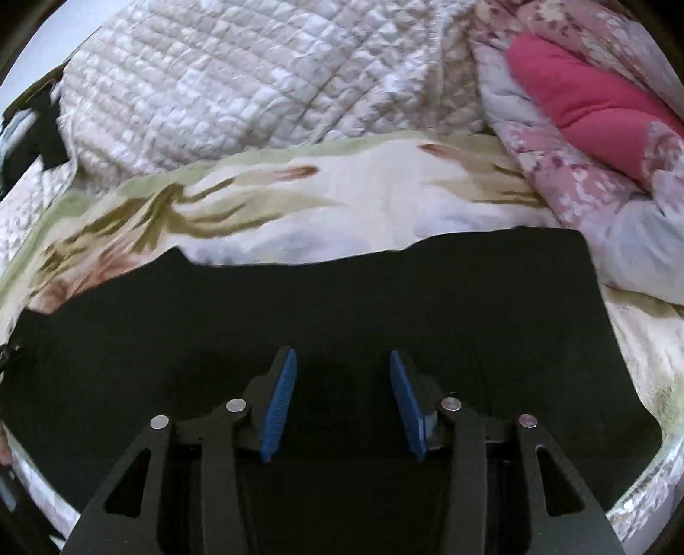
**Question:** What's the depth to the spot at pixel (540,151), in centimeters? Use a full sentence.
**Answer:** From the lens, the spot at pixel (540,151) is about 23.0 centimeters away.

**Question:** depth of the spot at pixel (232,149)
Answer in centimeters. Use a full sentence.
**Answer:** The camera sees the spot at pixel (232,149) at a depth of 38.7 centimeters.

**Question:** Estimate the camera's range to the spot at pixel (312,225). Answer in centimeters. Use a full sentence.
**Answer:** The spot at pixel (312,225) has a depth from the camera of 21.8 centimeters.

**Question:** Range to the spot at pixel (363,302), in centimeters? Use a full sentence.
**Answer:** The spot at pixel (363,302) sits 14.3 centimeters from the camera.

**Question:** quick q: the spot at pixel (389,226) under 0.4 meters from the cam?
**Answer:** yes

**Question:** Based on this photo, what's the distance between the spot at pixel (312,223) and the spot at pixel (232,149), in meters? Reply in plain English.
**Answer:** Straight-line distance, the spot at pixel (312,223) to the spot at pixel (232,149): 0.289 meters.

